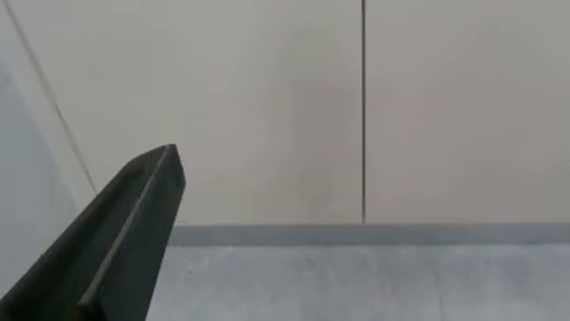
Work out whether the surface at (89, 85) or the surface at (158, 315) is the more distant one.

The surface at (158, 315)

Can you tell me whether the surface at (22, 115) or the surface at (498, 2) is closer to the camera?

The surface at (498, 2)

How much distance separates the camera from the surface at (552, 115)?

About 65.8 cm

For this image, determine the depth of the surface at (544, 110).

About 65.5 cm

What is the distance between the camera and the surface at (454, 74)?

About 63.2 cm

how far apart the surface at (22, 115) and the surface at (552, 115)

About 67.2 cm

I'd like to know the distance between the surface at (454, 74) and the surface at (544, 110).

About 13.5 cm

